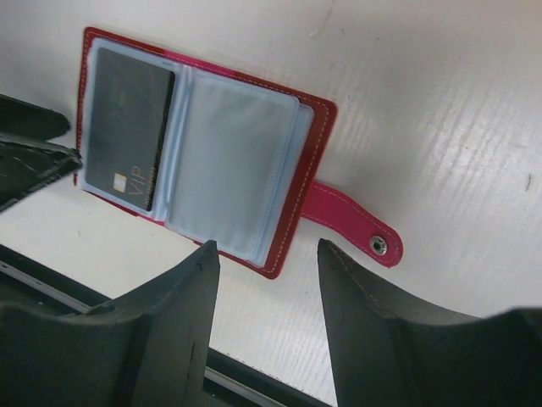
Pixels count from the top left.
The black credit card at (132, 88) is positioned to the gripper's left.
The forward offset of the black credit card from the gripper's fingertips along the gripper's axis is 92 millimetres.
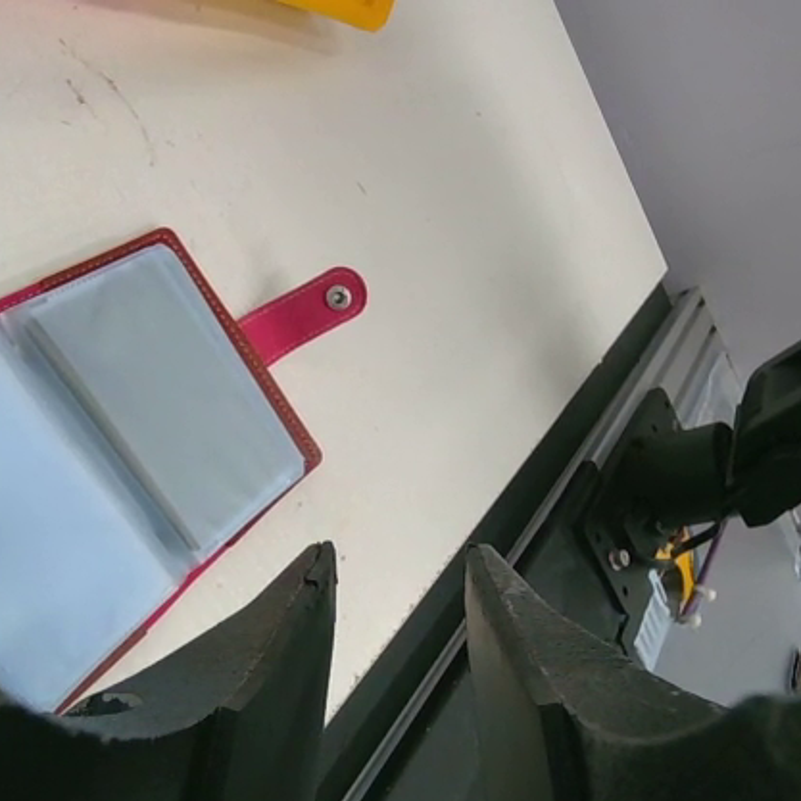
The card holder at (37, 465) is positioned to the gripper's left.
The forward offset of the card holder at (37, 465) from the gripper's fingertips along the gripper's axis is 53 millimetres.
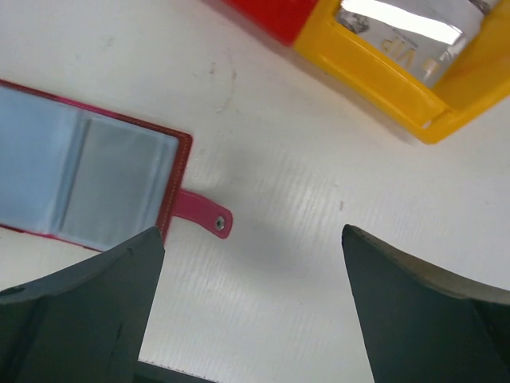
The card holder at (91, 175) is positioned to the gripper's left.
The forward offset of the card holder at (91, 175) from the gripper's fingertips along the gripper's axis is 70 millimetres.
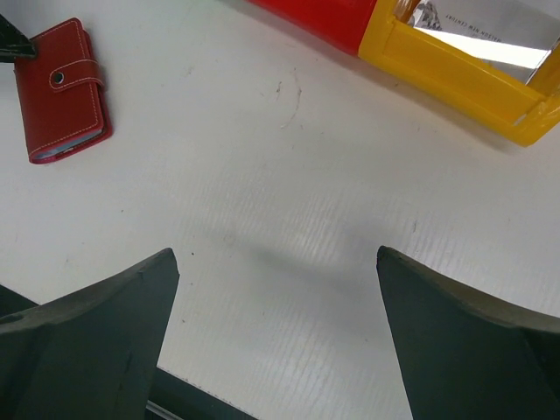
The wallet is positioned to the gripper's left.
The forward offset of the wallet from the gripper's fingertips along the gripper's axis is 154 millimetres.
